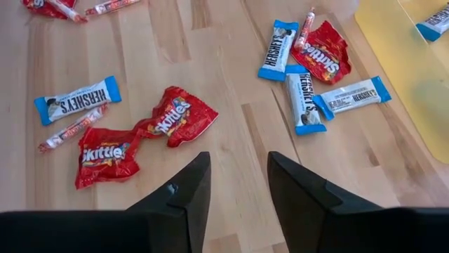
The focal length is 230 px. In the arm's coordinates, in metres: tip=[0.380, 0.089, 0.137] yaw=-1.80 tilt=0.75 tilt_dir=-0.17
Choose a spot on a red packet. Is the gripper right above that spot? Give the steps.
Red packet: at (323, 57)
Spot straight below the gripper: (239, 194)
Gap right in the image ≈ 0.112 m
Gap up in the image ≈ 0.170 m
Image right, in the arm's axes = (cos(yaw), sin(yaw)) = (cos(-1.80), sin(-1.80)) = (-0.227, -0.974)
Image up, in the arm's axes = (-sin(yaw), cos(yaw)) = (0.974, -0.227)
Move = gap right × image right + gap up × image up = 0.112 × (-0.227, -0.974) + 0.170 × (0.974, -0.227) = (0.140, -0.148) m
Goal = tip + move = (0.380, 0.089) + (0.140, -0.148) = (0.520, -0.059) m
Length of the move = √(0.140² + (-0.148)²) = 0.204 m
Lined up (within 0.02 m)? 0.204 ≥ 0.02, so no
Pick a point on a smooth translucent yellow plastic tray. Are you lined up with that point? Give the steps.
Smooth translucent yellow plastic tray: at (415, 69)
Spot straight below the gripper: (239, 194)
Gap right in the image ≈ 0.198 m
Gap up in the image ≈ 0.130 m
Image right, in the arm's axes = (cos(yaw), sin(yaw)) = (cos(-1.80), sin(-1.80)) = (-0.227, -0.974)
Image up, in the arm's axes = (-sin(yaw), cos(yaw)) = (0.974, -0.227)
Move = gap right × image right + gap up × image up = 0.198 × (-0.227, -0.974) + 0.130 × (0.974, -0.227) = (0.082, -0.222) m
Goal = tip + move = (0.380, 0.089) + (0.082, -0.222) = (0.462, -0.133) m
Length of the move = √(0.082² + (-0.222)²) = 0.237 m
Lined up (within 0.02 m)? 0.237 ≥ 0.02, so no
